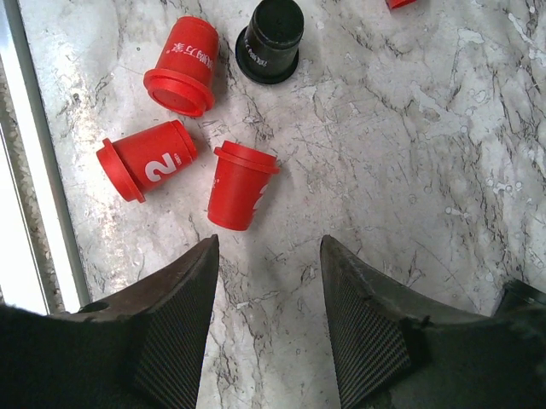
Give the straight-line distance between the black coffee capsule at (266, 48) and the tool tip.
94 mm
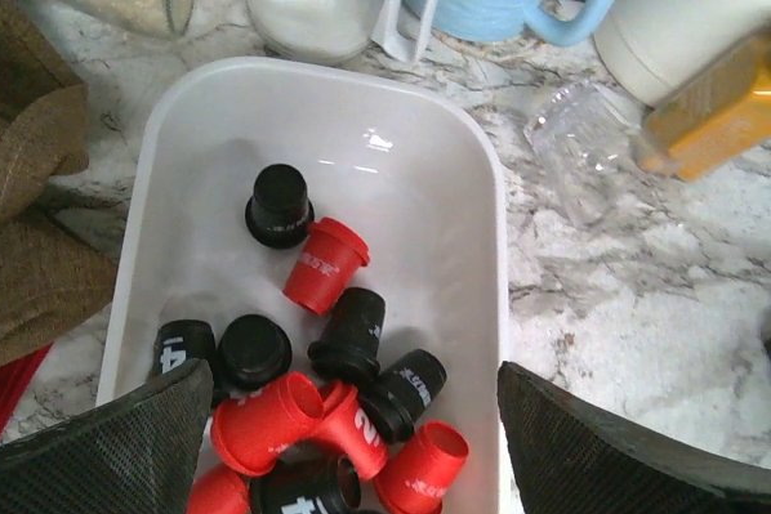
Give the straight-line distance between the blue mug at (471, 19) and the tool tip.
262 mm
